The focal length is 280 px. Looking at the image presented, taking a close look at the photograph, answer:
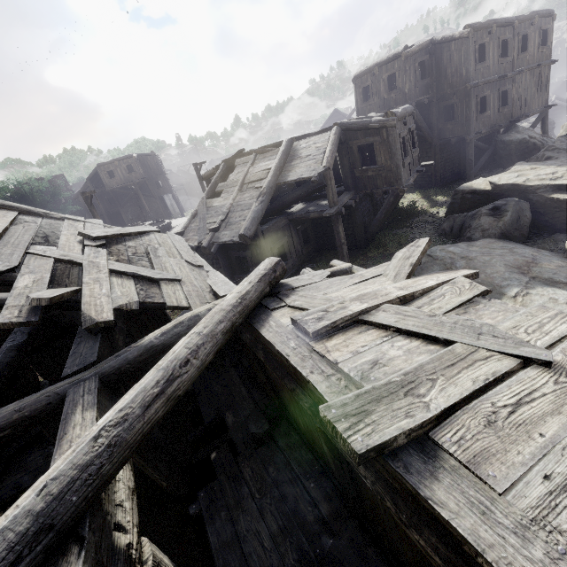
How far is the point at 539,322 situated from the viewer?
3.15 meters

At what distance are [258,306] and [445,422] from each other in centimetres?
289

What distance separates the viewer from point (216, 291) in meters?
5.39

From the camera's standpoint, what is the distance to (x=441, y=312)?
356 cm

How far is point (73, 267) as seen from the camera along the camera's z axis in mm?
4980

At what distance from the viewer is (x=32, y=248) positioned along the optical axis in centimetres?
510

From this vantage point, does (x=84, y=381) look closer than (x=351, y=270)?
Yes

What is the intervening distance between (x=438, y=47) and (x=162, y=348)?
76.7 ft

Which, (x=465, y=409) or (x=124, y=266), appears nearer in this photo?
(x=465, y=409)

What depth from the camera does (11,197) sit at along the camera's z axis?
3841 centimetres

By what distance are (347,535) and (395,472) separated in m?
3.16

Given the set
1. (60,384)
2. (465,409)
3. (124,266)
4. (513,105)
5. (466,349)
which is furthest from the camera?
(513,105)

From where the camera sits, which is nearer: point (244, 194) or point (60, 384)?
point (60, 384)

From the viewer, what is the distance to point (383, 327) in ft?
11.1

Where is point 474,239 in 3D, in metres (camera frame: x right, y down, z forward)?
(7.46, -1.71, 11.08)

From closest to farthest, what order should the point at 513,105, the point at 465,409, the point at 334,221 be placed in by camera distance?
the point at 465,409 → the point at 334,221 → the point at 513,105

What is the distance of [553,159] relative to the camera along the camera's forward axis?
46.1 ft

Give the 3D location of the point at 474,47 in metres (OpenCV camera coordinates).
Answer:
(11.05, -13.66, 16.41)

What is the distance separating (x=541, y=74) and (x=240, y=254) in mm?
25097

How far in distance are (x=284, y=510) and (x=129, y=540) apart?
281 cm

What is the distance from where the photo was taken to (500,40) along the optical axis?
679 inches

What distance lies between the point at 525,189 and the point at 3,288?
17126mm

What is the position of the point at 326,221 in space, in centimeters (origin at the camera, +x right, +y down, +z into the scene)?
(226, -324, 1494)
